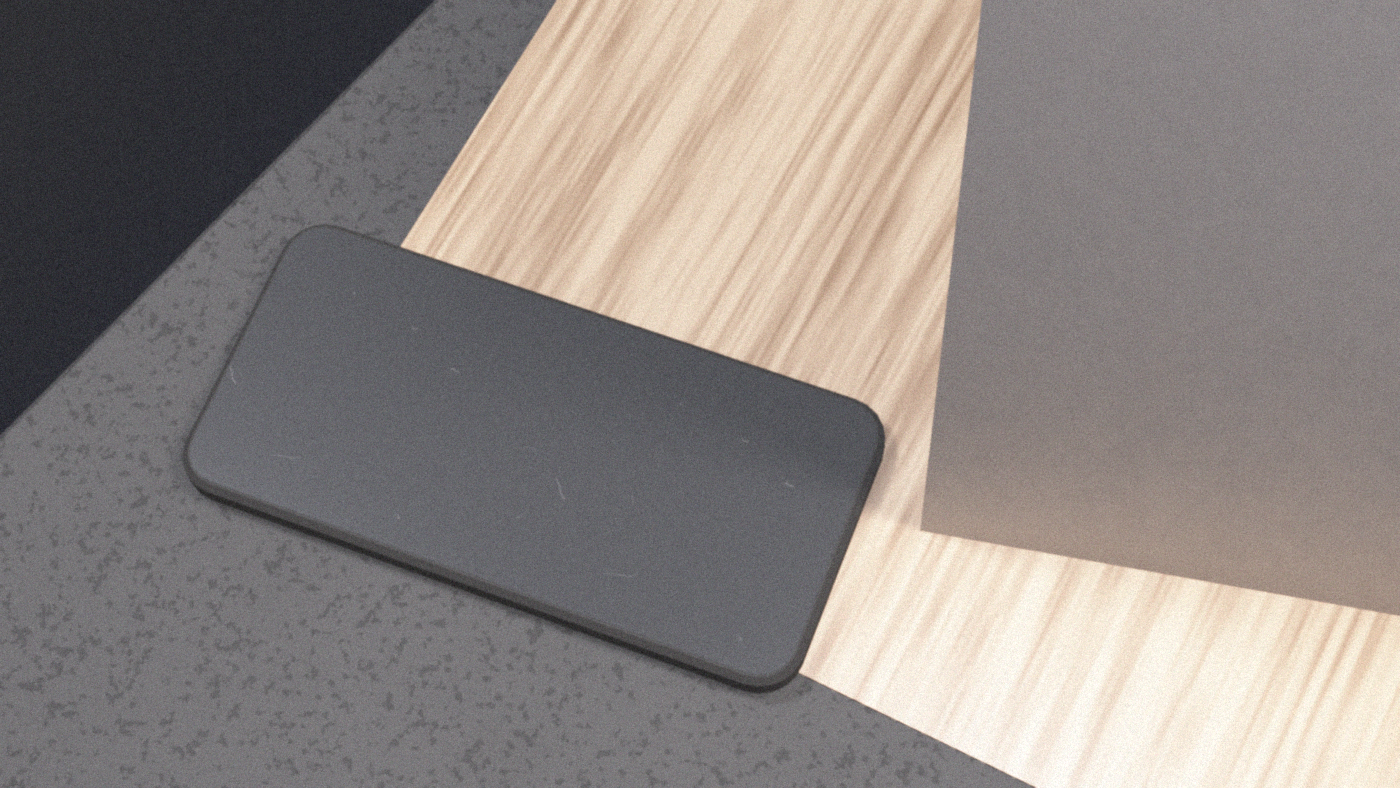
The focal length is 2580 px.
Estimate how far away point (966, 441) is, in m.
0.523
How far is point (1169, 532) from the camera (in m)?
0.544
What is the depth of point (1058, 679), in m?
0.557
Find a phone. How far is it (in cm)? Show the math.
Pixel: (540, 456)
Endpoints: (236, 342), (843, 560)
Size in the image = sqrt((843 - 236)**2 + (560 - 342)**2) = 645 px
Actual size ~ 14.7 cm
Depth = focal length * actual size / size in the image = 2580 * 14.7 / 645 = 58.8 cm
